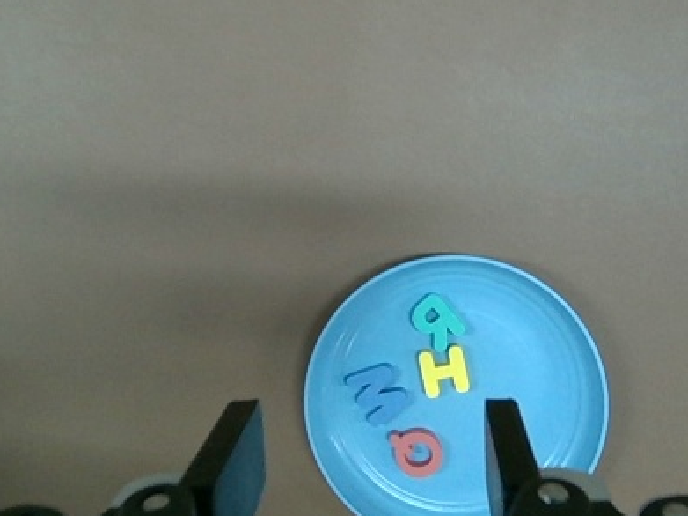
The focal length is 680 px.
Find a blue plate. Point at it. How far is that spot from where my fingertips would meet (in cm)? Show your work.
Where the fingertips would meet: pixel (372, 427), depth ≈ 16.4 cm
Blue plate: pixel (446, 333), depth ≈ 45.6 cm
Ahead = object depth - fingertip depth = 45.6 - 16.4 = 29.2 cm
Right of the fingertips ≈ 3.0 cm
Down from the fingertips ≈ 4.4 cm
Straight-line distance = sqrt(ahead^2 + right^2 + down^2) = sqrt(29.2^2 + 3.0^2 + 4.4^2) = 29.7 cm
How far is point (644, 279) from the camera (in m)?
0.456
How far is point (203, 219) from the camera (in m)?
0.470
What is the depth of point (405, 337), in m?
0.460
